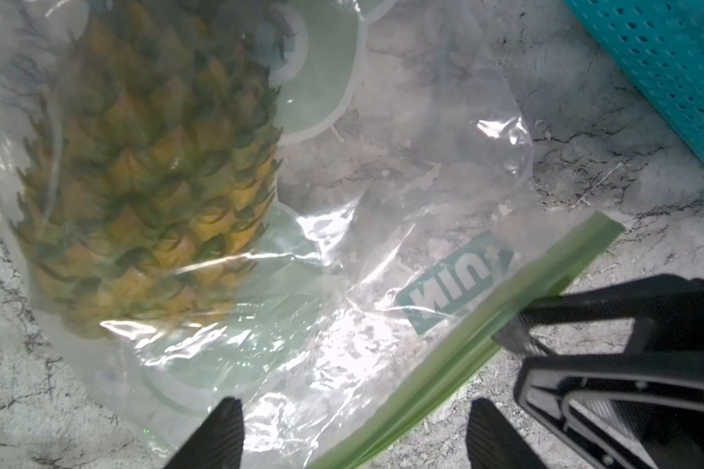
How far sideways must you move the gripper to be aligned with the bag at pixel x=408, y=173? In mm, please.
39 millimetres right
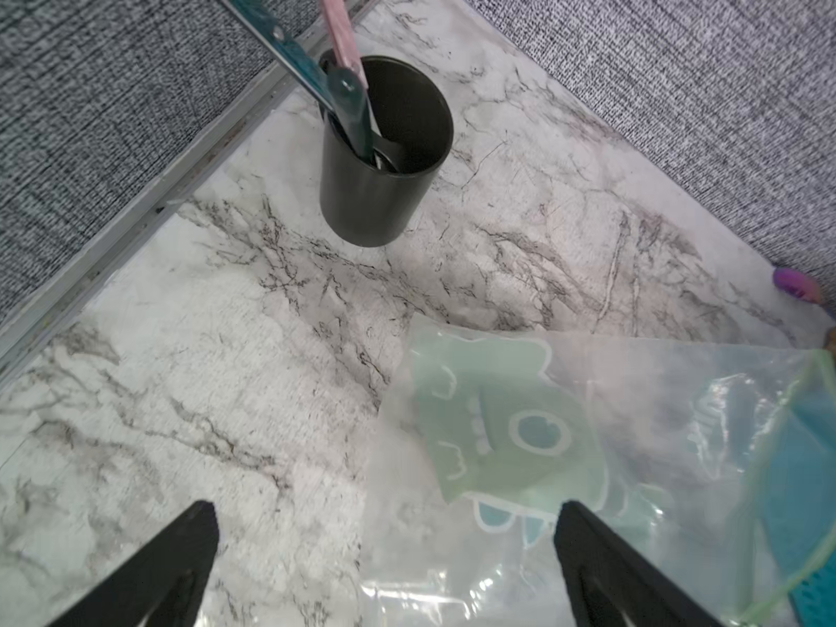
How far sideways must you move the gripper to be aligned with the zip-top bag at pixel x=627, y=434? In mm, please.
223 millimetres right
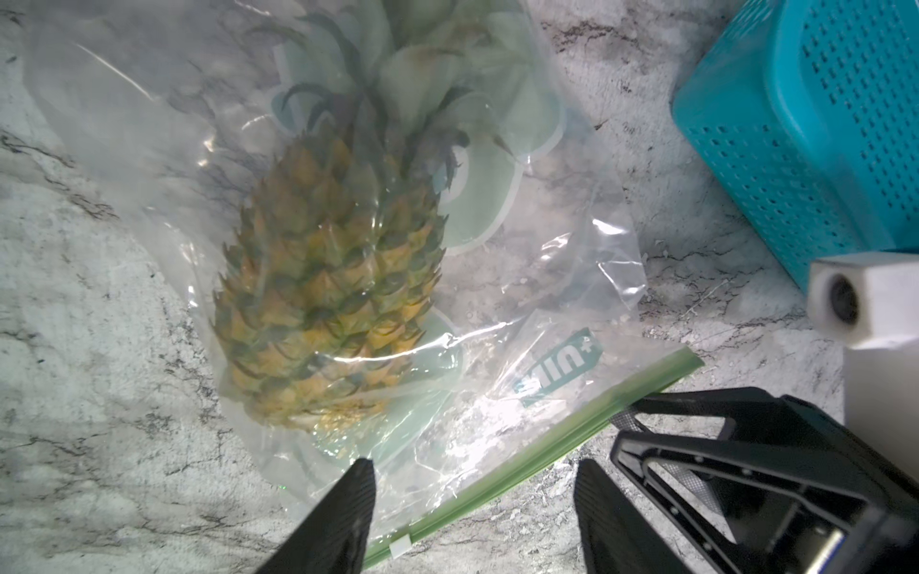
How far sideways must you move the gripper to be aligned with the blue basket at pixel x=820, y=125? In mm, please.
151 millimetres right
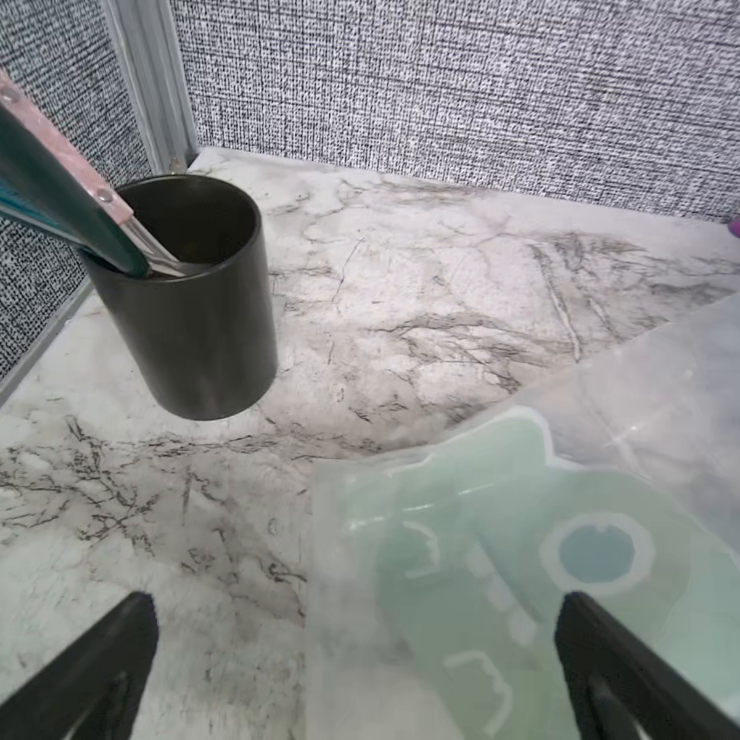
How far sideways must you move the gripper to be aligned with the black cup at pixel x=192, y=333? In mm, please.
71 millimetres left
